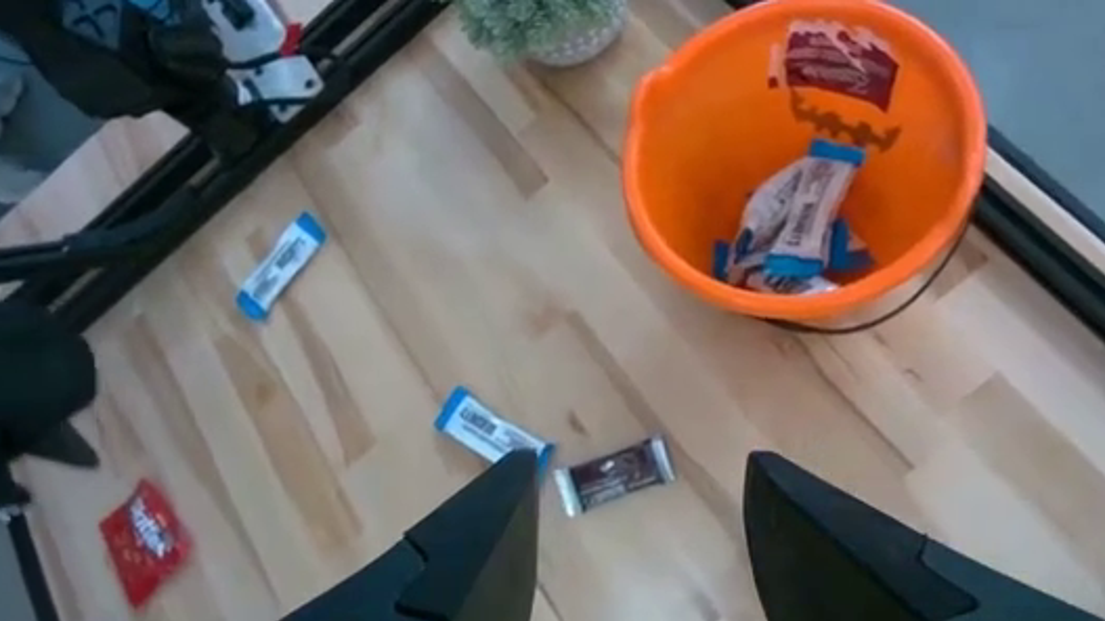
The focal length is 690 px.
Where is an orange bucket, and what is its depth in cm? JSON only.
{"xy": [730, 114], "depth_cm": 40.0}
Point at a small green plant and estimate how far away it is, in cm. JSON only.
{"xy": [510, 32], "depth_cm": 46.1}
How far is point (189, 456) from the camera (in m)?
0.563
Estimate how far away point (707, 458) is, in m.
0.442
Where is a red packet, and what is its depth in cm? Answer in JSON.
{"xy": [143, 531], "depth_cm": 54.4}
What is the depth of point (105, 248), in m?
0.578
